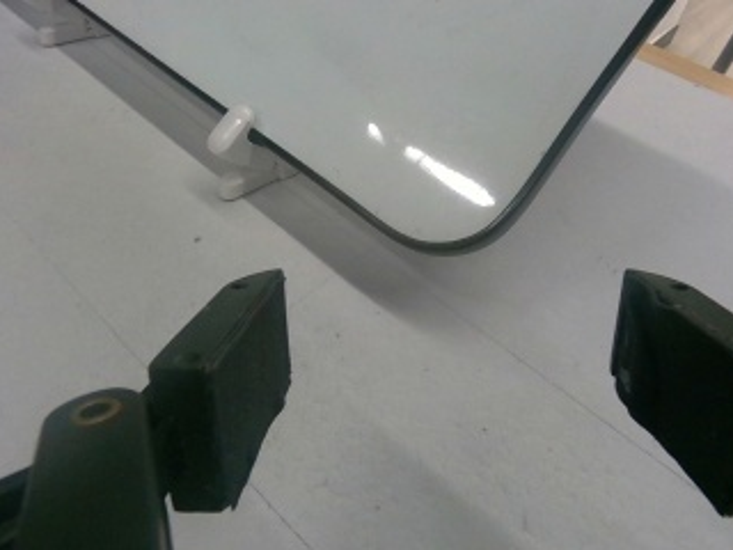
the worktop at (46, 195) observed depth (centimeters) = 21.6
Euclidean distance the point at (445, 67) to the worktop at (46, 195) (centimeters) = 17.0
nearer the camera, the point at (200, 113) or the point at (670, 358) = point at (670, 358)
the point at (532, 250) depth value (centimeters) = 21.6
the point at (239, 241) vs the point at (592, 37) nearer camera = point at (592, 37)
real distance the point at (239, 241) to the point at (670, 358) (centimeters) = 16.5
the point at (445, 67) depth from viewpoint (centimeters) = 17.5
